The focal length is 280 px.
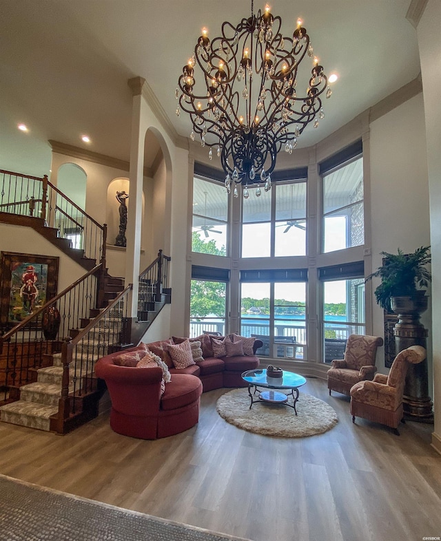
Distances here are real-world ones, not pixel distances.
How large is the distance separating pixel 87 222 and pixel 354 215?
632cm

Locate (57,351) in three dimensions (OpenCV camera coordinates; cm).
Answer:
(-291, 145, 495)

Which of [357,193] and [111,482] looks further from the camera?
[357,193]

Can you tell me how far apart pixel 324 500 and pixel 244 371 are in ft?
10.3

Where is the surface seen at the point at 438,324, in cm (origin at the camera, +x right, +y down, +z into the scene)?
(249, 62, 316)

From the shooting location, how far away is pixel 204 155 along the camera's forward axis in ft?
23.2

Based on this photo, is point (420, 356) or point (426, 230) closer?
point (420, 356)

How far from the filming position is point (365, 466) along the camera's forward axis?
280 centimetres

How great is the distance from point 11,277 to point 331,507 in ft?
20.5

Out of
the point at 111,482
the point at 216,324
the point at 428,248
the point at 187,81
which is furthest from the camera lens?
the point at 216,324

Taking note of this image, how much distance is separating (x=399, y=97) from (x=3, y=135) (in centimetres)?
885

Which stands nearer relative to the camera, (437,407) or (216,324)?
(437,407)

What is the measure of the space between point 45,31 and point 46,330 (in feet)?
15.5

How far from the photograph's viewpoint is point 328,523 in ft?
6.75

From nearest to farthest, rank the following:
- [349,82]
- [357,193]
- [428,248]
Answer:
[428,248] < [349,82] < [357,193]

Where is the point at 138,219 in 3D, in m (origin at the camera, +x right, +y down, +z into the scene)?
(-1.45, -0.91, 4.90)

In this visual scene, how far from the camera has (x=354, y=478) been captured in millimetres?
2602

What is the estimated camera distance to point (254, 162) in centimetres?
334

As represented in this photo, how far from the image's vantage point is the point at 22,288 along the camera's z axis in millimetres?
5574

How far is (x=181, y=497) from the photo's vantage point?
2.28 meters

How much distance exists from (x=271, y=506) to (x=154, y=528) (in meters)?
0.92

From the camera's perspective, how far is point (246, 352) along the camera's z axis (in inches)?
229

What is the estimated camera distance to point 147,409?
3.25 metres
